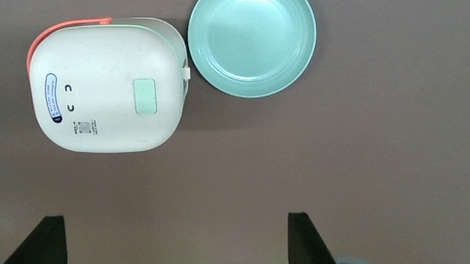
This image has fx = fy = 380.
* **jaw tips to the cooker at (107, 85) forward along the gripper's pointing direction:** 12 in
* **the cooker at (107, 85) left-right relation to gripper:** left
